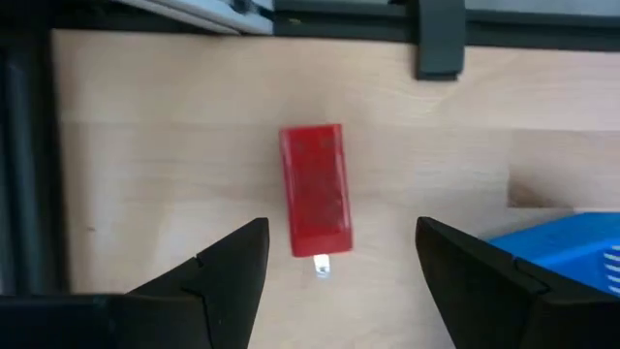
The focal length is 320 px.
distance camera the red block at pixel (x=315, y=189) -> approximately 0.129 metres
Pick the farther one: the point at (x=495, y=330) or the point at (x=194, y=251). -> the point at (x=194, y=251)
Where along the depth axis is the point at (x=549, y=178), counting from the camera? -> approximately 0.189 metres
